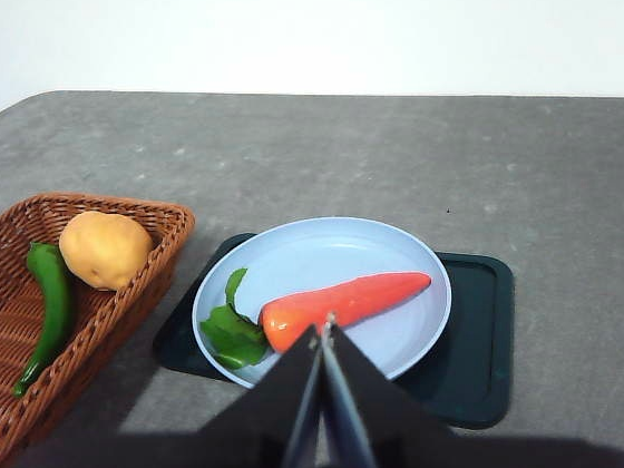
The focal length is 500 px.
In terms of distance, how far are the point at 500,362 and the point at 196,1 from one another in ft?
2.202

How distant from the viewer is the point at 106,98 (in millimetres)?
886

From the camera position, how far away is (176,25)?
791mm

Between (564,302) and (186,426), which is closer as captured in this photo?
(186,426)

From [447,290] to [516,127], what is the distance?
1.104ft

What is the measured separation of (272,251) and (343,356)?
34.5 centimetres

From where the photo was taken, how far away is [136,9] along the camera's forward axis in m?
0.797

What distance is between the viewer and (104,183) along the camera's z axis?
25.06 inches

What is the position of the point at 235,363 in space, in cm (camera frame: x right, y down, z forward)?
(-5.4, 9.2, 35.7)

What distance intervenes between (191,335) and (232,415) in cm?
33.1

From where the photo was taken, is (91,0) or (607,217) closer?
(607,217)

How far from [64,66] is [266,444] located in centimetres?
100.6

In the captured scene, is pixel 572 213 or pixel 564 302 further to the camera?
pixel 572 213

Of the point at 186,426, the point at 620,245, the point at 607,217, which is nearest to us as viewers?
the point at 186,426

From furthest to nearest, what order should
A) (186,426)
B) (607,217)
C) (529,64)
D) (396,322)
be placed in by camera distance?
(529,64) > (607,217) > (396,322) > (186,426)

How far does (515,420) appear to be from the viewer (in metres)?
0.313

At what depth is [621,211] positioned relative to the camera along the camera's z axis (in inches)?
18.15

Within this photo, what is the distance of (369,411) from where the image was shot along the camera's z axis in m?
0.085

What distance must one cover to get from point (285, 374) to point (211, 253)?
15.87 inches

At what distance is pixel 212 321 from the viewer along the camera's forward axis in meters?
0.342

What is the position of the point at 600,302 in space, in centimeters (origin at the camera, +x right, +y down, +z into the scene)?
(21.9, 5.2, 37.9)

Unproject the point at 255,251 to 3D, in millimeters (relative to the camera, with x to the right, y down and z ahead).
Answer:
(-50, 15, 444)

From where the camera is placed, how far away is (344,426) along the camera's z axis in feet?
0.308
